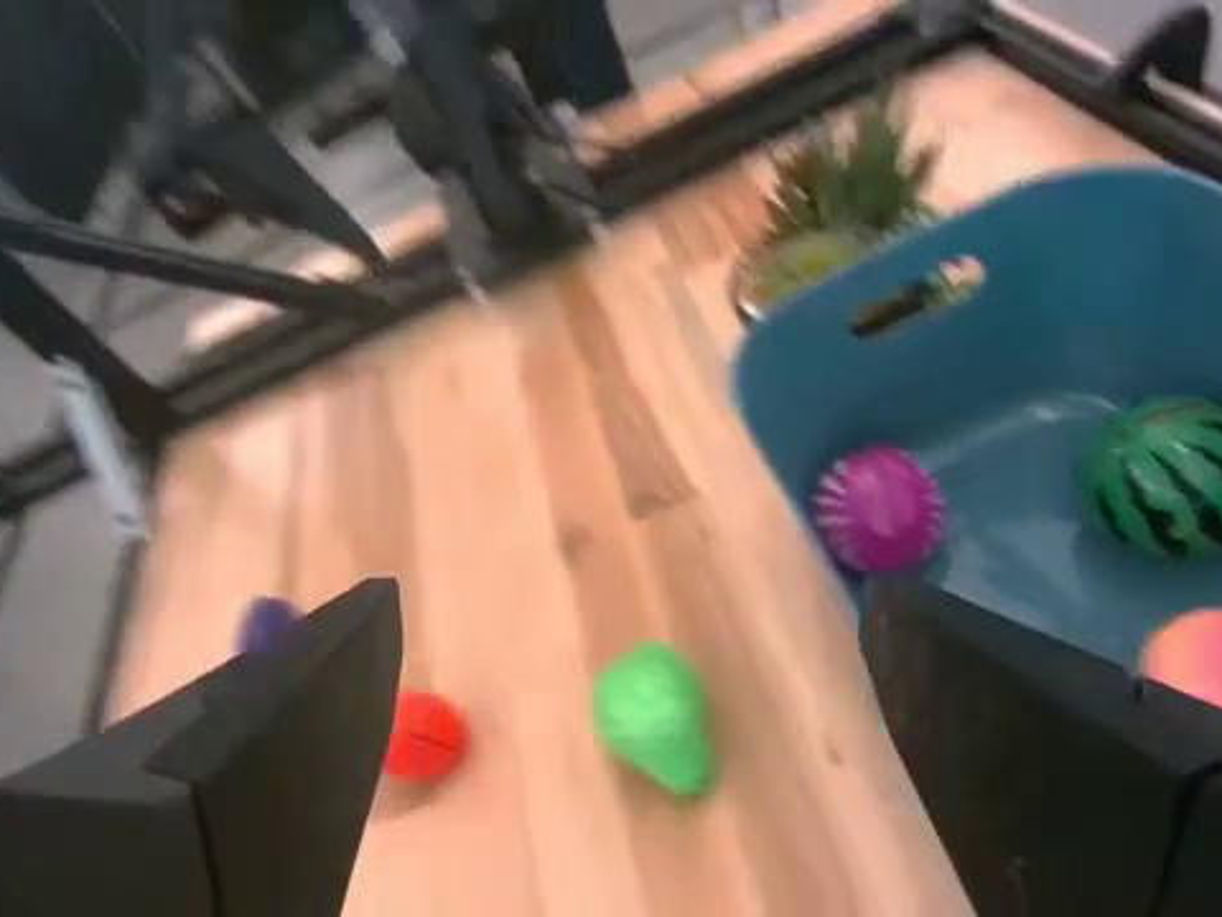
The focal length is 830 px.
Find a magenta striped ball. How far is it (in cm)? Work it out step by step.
Pixel: (877, 500)
Endpoints: (823, 539), (935, 483)
Span in pixels = sqrt((935 - 823)^2 + (539 - 483)^2) = 125 px
True span ≈ 5.2 cm
Depth = focal length * true span / span in pixels = 830 * 5.2 / 125 = 34.5 cm
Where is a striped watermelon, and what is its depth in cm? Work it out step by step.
Pixel: (1177, 472)
Endpoints: (1179, 398), (1179, 556)
Span in pixels = 556 - 398 = 158 px
True span ≈ 6.0 cm
Depth = focal length * true span / span in pixels = 830 * 6.0 / 158 = 31.5 cm
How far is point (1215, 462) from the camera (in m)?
0.299
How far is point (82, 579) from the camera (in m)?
2.072
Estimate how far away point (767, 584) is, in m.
0.397
